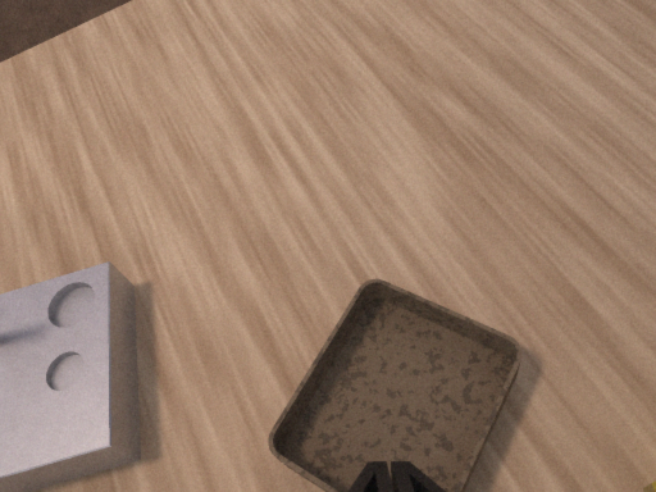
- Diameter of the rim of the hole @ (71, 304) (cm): 2.0 cm
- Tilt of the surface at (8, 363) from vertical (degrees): 90°
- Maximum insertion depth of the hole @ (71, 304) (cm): 0.5 cm
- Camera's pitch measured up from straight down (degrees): 34°
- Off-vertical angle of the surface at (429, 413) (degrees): 90°
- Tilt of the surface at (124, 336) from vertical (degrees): 0°
